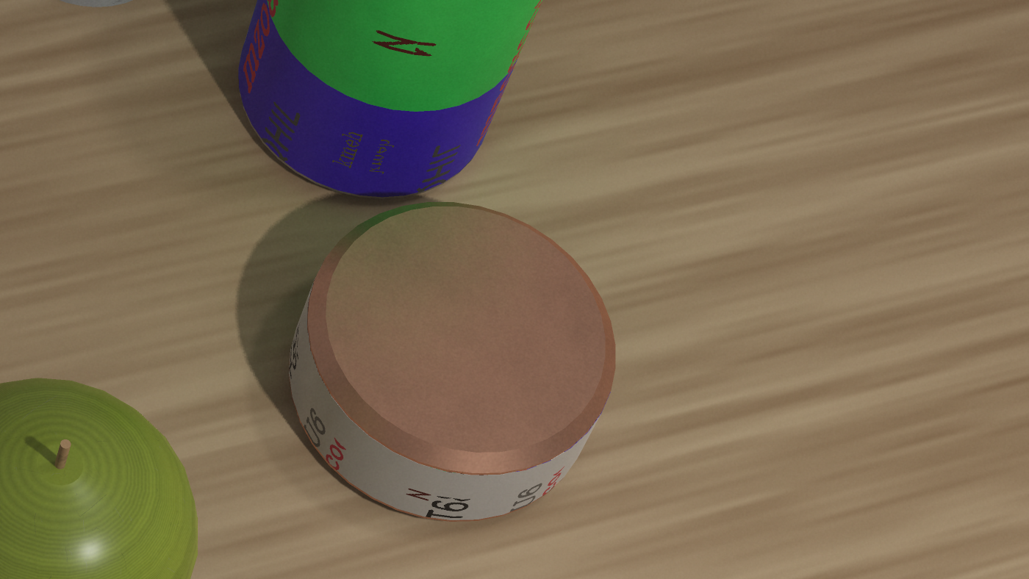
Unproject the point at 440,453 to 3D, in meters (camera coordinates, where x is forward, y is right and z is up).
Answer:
(0.893, -0.019, -0.043)

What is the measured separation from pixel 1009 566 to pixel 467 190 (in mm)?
187

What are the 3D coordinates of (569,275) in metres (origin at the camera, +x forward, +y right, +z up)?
(0.932, 0.015, 0.004)

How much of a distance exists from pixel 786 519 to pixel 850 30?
0.177 metres

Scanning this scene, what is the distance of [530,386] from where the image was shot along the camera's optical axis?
0.910 meters

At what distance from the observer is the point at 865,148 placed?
102.6 centimetres

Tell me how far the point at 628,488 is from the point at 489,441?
6.1 cm

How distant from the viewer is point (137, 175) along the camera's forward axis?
95.7 cm

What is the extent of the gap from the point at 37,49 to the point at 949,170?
0.275 m

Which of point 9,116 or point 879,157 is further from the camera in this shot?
point 879,157

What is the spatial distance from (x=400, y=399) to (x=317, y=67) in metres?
0.097

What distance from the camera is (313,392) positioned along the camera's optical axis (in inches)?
35.75

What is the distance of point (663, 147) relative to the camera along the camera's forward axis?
100.8 centimetres

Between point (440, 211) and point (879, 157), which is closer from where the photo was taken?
point (440, 211)

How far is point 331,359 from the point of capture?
90.0 cm

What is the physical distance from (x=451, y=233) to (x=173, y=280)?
7.9cm

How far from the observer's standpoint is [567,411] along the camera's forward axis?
90.8cm

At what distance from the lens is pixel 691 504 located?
94.4 centimetres

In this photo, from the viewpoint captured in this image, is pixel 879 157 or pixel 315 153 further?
pixel 879 157

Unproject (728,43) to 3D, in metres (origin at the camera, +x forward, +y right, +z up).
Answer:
(1.035, 0.065, 0.074)

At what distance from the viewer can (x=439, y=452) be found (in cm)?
89.3
